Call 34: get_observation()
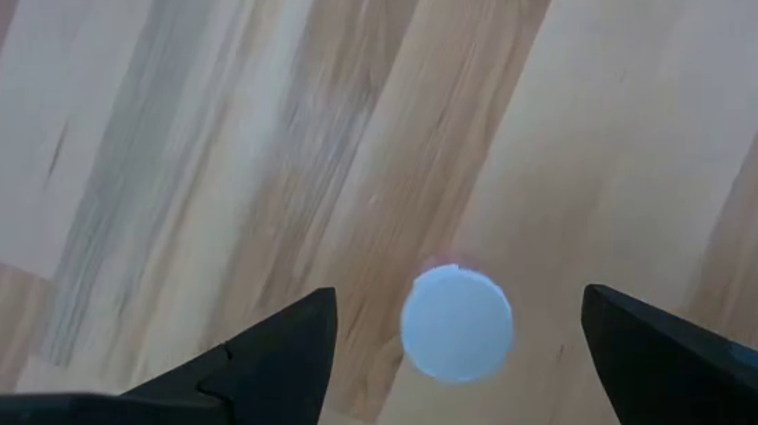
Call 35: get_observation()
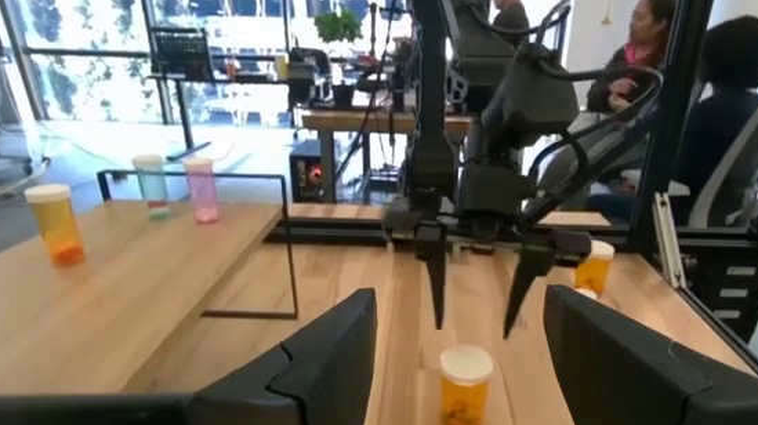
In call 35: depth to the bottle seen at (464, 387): 38 centimetres
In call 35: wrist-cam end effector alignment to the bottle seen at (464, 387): right by 3 centimetres and down by 20 centimetres
